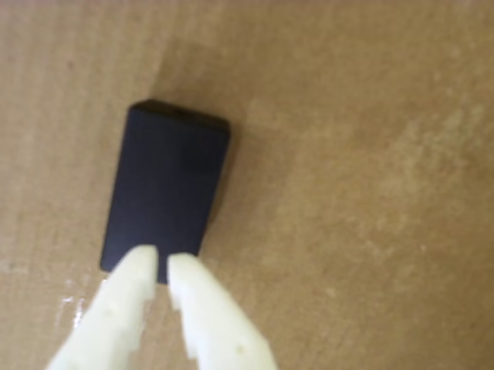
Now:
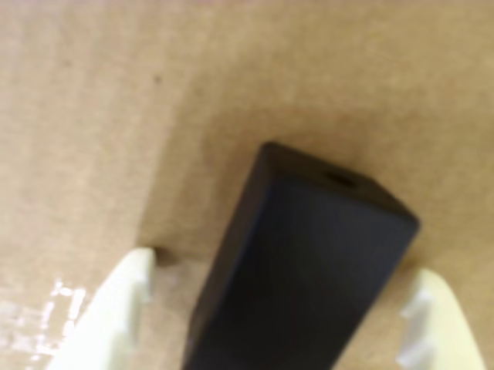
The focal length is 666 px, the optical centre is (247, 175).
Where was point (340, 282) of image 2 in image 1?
[192, 180]
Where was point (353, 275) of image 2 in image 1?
[199, 174]
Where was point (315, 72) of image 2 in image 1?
[171, 50]
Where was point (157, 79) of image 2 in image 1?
[70, 64]
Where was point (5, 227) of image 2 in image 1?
out of view
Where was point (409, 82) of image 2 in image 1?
[233, 51]
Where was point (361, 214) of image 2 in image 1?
[194, 133]
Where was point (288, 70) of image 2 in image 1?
[153, 50]
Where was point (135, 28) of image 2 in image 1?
[51, 33]
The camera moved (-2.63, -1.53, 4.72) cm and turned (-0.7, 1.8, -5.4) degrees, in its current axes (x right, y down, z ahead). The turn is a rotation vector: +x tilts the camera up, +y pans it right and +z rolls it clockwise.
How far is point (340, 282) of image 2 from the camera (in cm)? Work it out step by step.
Match in image 1: (192, 180)
Lens distortion: small
Without the rotation = (192, 180) rotated by (0.7, -1.8, 5.4) degrees = (171, 166)
Parallax in x = 171 - 340 = -169 px
Pixels from centre = 171 - 247 = -76 px
Depth = (focal length · move right - pixels from centre · move ahead) / parallax = (666 · (-2.63) - (-76) · 4.72) / (-169) = (-1751.58 - (-358.72)) / (-169) = -1392.86 / (-169) = 8.2 cm
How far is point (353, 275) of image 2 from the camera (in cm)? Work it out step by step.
Match in image 1: (199, 174)
Lens distortion: small
Without the rotation = (199, 174) rotated by (0.7, -1.8, 5.4) degrees = (179, 160)
Parallax in x = 179 - 353 = -174 px
Pixels from centre = 179 - 247 = -68 px
Depth = (focal length · move right - pixels from centre · move ahead) / parallax = (666 · (-2.63) - (-68) · 4.72) / (-174) = (-1751.58 - (-320.96)) / (-174) = -1430.62 / (-174) = 8.2 cm
